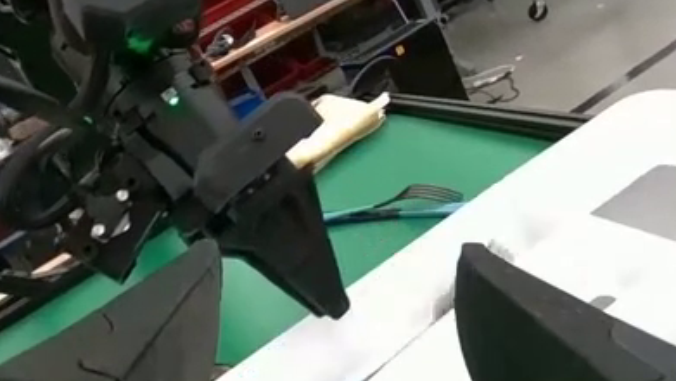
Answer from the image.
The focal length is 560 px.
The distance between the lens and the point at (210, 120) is 27.5 centimeters.
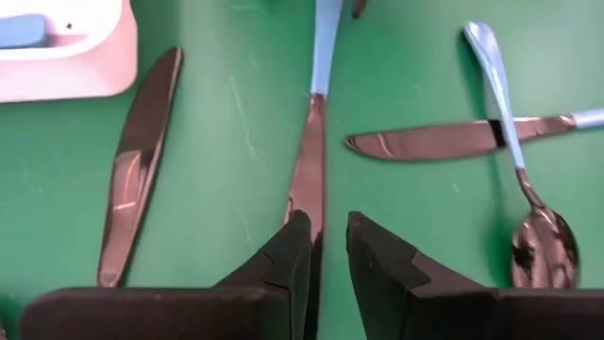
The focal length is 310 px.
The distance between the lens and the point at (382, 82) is 17.1 centimeters.
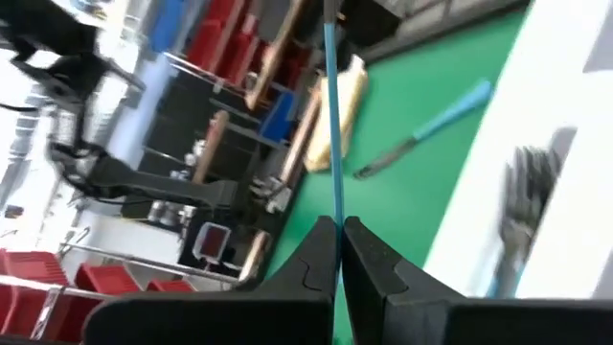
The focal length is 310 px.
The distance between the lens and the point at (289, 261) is 7.0 centimeters.
